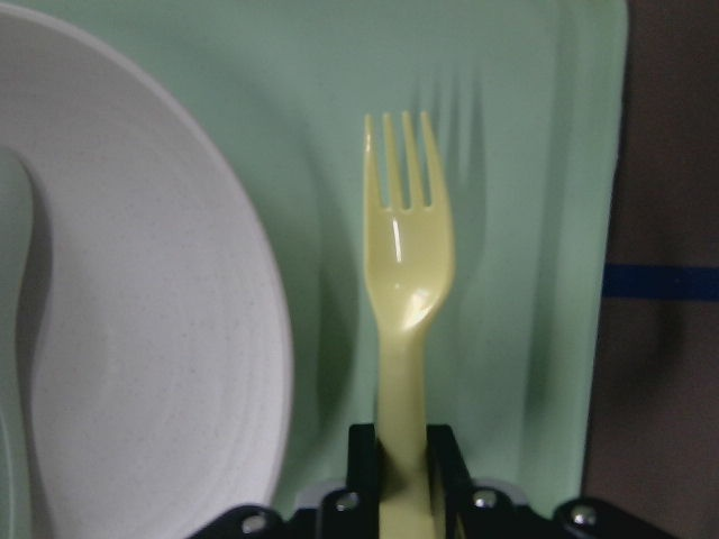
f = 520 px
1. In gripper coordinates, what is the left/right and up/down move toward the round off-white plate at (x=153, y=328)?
Aligning the claw with the round off-white plate at (x=153, y=328) in the gripper frame takes 7.8 cm left and 3.9 cm up.
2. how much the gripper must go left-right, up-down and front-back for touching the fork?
Move 0.2 cm right, 6.8 cm up and 0.2 cm back.
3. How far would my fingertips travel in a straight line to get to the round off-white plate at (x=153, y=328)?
approx 8.7 cm
